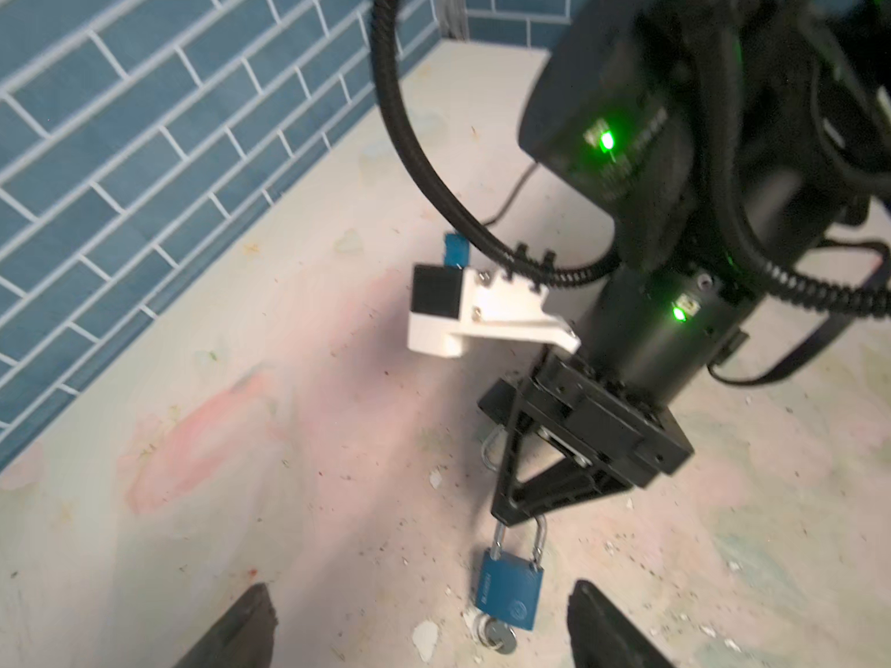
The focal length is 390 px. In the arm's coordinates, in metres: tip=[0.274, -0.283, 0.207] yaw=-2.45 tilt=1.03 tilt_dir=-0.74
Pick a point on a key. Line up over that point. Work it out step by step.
Key: at (498, 635)
Spot straight below the gripper: (477, 620)
Gap right in the image ≈ 0.013 m
Gap up in the image ≈ -0.008 m
Image right, in the arm's axes = (cos(yaw), sin(yaw)) = (cos(-2.45), sin(-2.45)) = (-0.770, -0.638)
Image up, in the arm's axes = (-sin(yaw), cos(yaw)) = (0.638, -0.770)
Move = gap right × image right + gap up × image up = 0.013 × (-0.770, -0.638) + (-0.008) × (0.638, -0.770) = (-0.015, -0.002) m
Goal = tip + move = (0.274, -0.283) + (-0.015, -0.002) = (0.259, -0.285) m
Distance to move = √((-0.015)² + (-0.002)²) = 0.015 m
Already lined up (within 0.02 m)? 0.015 < 0.02, so yes
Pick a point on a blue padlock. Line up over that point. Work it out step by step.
Blue padlock: at (510, 590)
Spot straight below the gripper: (477, 620)
Gap right in the image ≈ 0.023 m
Gap up in the image ≈ 0.014 m
Image right, in the arm's axes = (cos(yaw), sin(yaw)) = (cos(-2.45), sin(-2.45)) = (-0.770, -0.638)
Image up, in the arm's axes = (-sin(yaw), cos(yaw)) = (0.638, -0.770)
Move = gap right × image right + gap up × image up = 0.023 × (-0.770, -0.638) + 0.014 × (0.638, -0.770) = (-0.009, -0.025) m
Goal = tip + move = (0.274, -0.283) + (-0.009, -0.025) = (0.265, -0.308) m
Distance to move = √((-0.009)² + (-0.025)²) = 0.027 m
Already lined up (within 0.02 m)? 0.027 ≥ 0.02, so no
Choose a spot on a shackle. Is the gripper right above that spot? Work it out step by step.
Shackle: at (540, 540)
Spot straight below the gripper: (477, 620)
Gap right in the image ≈ 0.046 m
Gap up in the image ≈ 0.041 m
Image right, in the arm's axes = (cos(yaw), sin(yaw)) = (cos(-2.45), sin(-2.45)) = (-0.770, -0.638)
Image up, in the arm's axes = (-sin(yaw), cos(yaw)) = (0.638, -0.770)
Move = gap right × image right + gap up × image up = 0.046 × (-0.770, -0.638) + 0.041 × (0.638, -0.770) = (-0.009, -0.061) m
Goal = tip + move = (0.274, -0.283) + (-0.009, -0.061) = (0.265, -0.344) m
Distance to move = √((-0.009)² + (-0.061)²) = 0.062 m
Lined up (within 0.02 m)? 0.062 ≥ 0.02, so no
